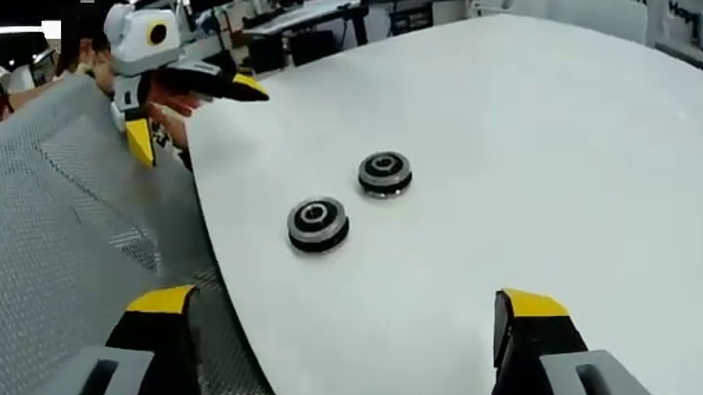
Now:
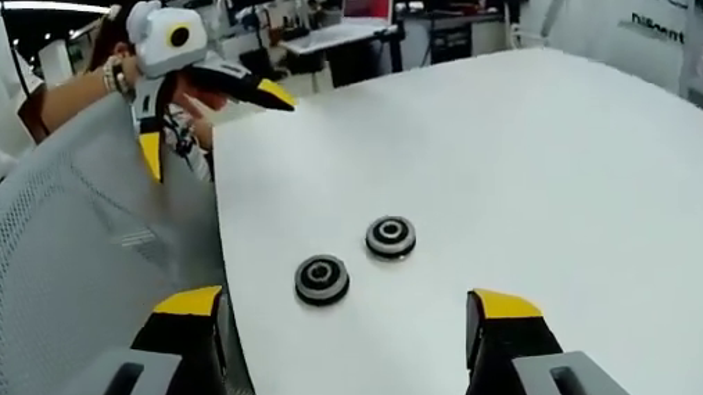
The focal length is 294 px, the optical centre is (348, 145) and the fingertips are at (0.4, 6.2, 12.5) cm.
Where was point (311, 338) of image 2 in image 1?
[310, 288]
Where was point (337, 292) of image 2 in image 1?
[335, 234]
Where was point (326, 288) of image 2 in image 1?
[323, 230]
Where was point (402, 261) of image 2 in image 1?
[399, 195]
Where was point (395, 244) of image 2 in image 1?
[390, 177]
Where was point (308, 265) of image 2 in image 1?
[301, 207]
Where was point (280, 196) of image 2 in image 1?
[261, 159]
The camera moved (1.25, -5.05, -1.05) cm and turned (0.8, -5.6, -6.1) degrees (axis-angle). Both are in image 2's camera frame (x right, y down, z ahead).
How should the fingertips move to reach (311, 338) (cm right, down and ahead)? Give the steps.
Same point in image 1: (310, 288)
Lens distortion: too large to triangulate
Estimated depth ≈ 18.3 cm
Right of the camera ≈ -2.7 cm
Down from the camera ≈ 14.4 cm
From the fingertips = (right, down, depth) - fingertips = (-2.7, 14.4, 18.3) - (0.4, 6.2, 12.5) = (-3.1, 8.2, 5.8) cm
Between the fingers? no
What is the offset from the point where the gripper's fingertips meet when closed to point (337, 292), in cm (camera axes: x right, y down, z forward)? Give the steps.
Same point in image 1: (335, 234)
Lens distortion: too large to triangulate
Estimated depth ≈ 20.1 cm
Right of the camera ≈ -0.8 cm
Down from the camera ≈ 11.1 cm
From the fingertips = (right, down, depth) - fingertips = (-0.8, 11.1, 20.1) - (0.4, 6.2, 12.5) = (-1.2, 4.9, 7.6) cm
Between the fingers? no
